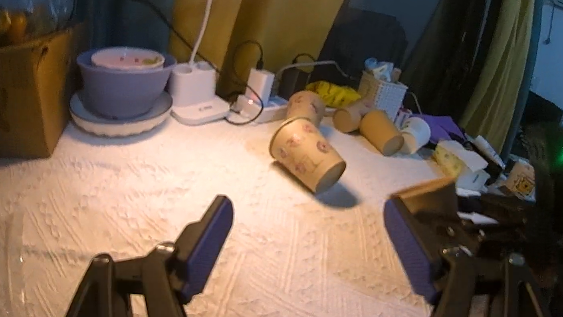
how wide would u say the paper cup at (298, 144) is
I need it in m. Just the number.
0.06
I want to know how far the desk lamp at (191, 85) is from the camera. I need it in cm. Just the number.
37
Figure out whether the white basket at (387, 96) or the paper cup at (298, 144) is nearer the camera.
paper cup
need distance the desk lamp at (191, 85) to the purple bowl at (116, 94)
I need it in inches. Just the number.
6
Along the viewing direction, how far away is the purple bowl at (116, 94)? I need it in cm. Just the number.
24
